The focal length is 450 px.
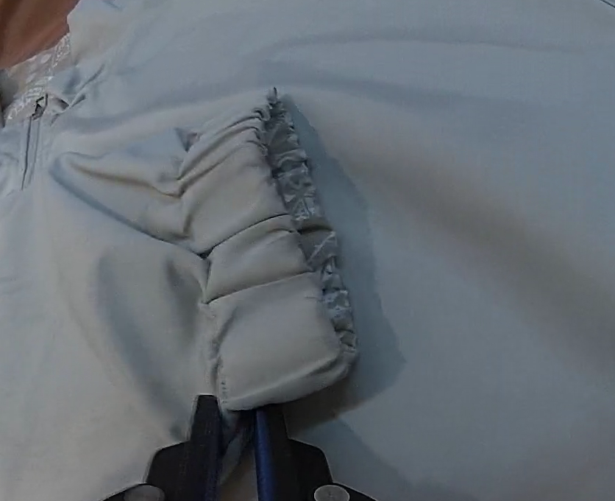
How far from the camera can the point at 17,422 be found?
14.4 centimetres

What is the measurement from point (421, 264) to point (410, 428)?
43mm

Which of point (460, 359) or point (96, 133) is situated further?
point (96, 133)

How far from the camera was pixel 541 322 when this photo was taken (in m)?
0.097

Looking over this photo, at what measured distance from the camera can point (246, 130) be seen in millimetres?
131

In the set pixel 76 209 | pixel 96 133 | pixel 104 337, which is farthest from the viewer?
pixel 96 133

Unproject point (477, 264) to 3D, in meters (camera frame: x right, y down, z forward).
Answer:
(0.044, 0.003, 0.112)

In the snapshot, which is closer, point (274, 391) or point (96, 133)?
point (274, 391)

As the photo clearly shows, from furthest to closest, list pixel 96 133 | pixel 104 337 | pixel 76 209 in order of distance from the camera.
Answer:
pixel 96 133
pixel 76 209
pixel 104 337

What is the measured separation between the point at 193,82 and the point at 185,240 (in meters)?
0.122

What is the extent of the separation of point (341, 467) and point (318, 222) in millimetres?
62

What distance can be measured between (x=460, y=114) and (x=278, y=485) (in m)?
0.120

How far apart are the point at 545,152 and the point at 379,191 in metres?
0.053

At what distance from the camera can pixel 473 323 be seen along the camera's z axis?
105 millimetres

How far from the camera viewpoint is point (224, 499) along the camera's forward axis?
10.4 centimetres

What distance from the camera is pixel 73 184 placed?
173mm

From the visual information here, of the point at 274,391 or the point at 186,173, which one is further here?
the point at 186,173

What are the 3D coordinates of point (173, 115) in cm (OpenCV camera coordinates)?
(-6.1, -6.4, 19.8)

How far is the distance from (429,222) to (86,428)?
0.128m

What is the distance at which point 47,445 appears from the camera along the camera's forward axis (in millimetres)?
134

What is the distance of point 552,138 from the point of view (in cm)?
11.9

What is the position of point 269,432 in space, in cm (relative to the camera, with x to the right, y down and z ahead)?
(-0.7, 3.8, 9.0)

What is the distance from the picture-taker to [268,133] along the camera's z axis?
0.136 meters
